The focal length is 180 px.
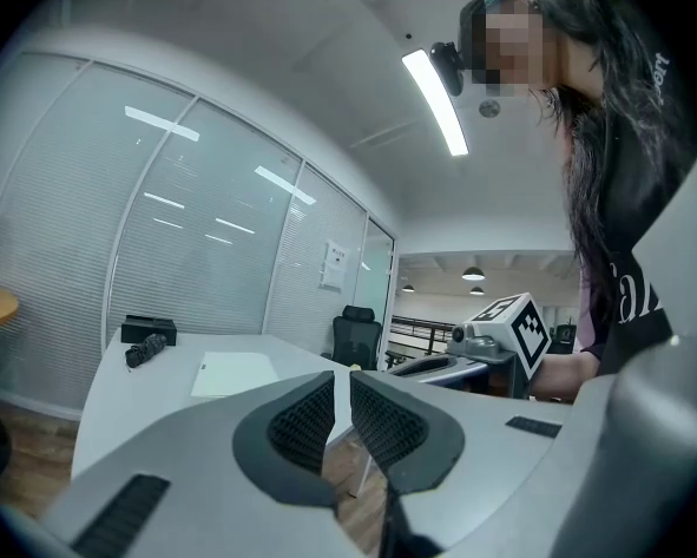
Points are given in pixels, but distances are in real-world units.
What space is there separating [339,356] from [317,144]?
7.091 ft

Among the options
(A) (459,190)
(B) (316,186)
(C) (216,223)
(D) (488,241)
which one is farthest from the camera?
(A) (459,190)

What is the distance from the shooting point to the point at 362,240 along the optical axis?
7.278 ft

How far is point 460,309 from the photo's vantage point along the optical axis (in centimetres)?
420.3

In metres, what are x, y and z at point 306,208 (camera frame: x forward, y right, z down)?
(1.537, -0.381, -0.649)

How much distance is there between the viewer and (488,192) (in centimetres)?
227.7

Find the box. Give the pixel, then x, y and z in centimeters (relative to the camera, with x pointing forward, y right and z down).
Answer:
[237,371], at (45.4, -34.2, 28.6)

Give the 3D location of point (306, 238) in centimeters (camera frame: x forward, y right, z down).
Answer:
(155.2, -37.9, -36.4)

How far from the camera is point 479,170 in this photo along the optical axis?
7.225ft

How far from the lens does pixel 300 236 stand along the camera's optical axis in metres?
1.503

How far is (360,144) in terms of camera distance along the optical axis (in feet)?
6.355

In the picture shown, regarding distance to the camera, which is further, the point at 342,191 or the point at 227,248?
the point at 342,191

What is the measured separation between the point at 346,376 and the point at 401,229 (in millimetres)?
2862

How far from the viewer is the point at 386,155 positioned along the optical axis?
2.438m

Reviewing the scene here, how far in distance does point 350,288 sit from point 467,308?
3687 mm

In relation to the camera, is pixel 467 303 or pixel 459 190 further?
pixel 467 303

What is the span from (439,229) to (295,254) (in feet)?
7.785

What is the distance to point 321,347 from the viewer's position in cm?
173.1
